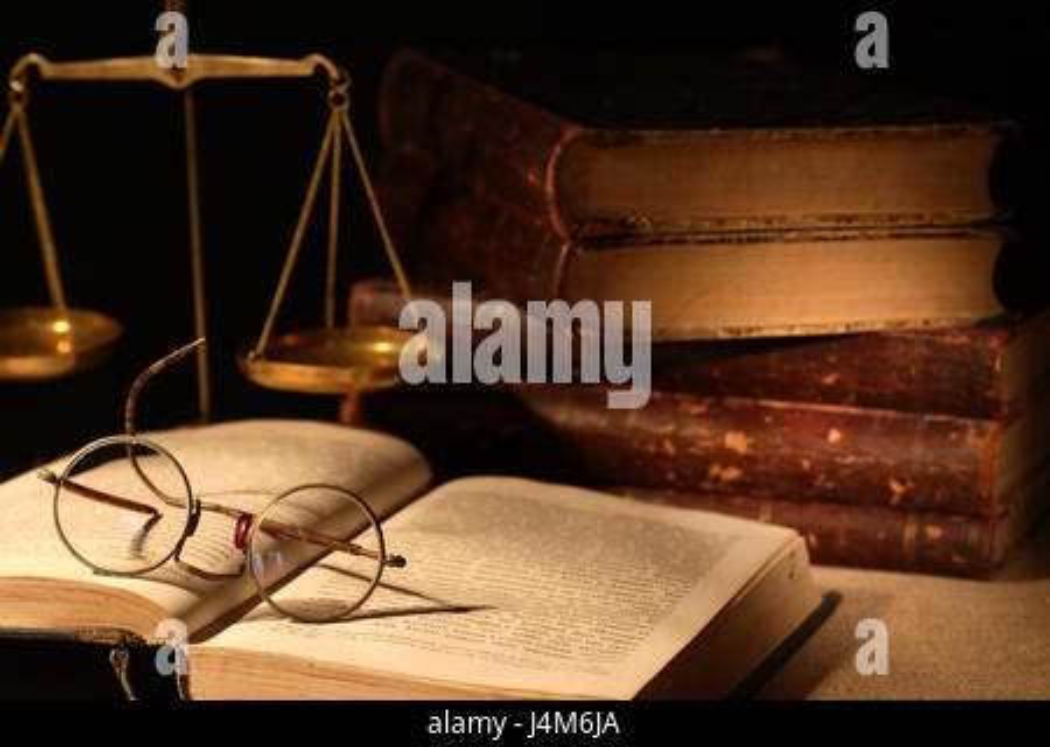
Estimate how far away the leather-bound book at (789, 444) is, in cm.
114.2
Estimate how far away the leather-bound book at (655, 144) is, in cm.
112.5
